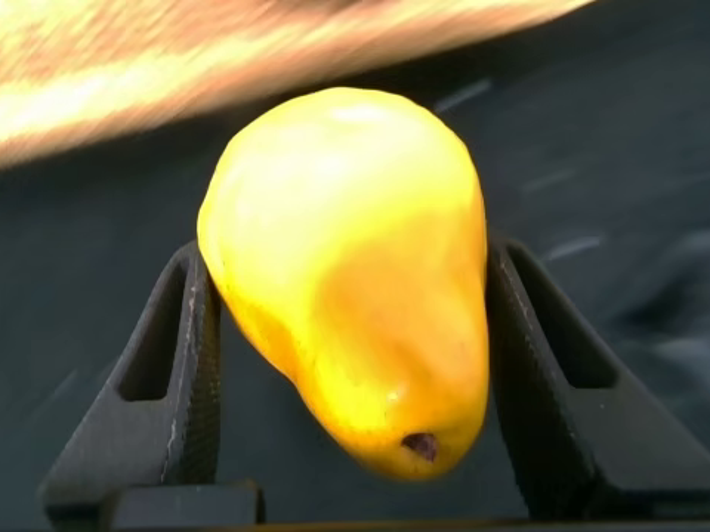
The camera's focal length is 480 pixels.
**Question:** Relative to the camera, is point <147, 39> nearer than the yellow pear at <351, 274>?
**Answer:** No.

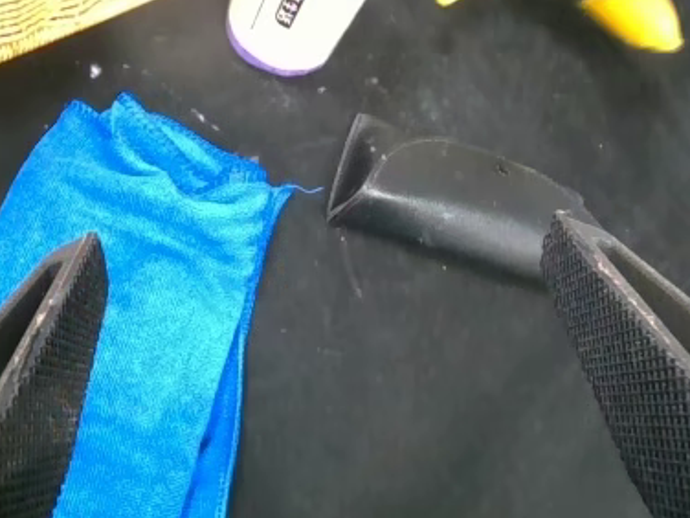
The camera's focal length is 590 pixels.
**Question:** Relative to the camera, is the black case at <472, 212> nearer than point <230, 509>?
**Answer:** No.

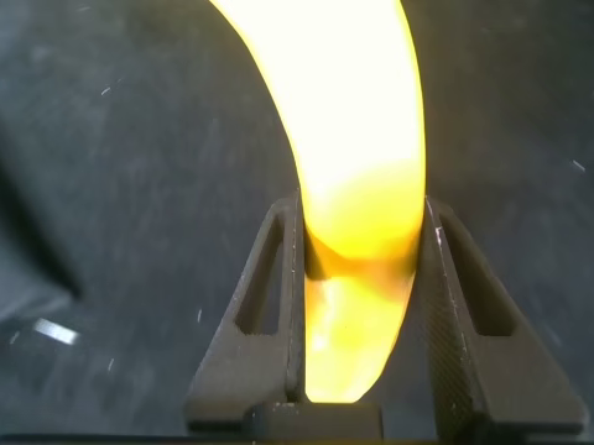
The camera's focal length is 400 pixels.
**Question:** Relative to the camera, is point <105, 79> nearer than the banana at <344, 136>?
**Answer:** No.

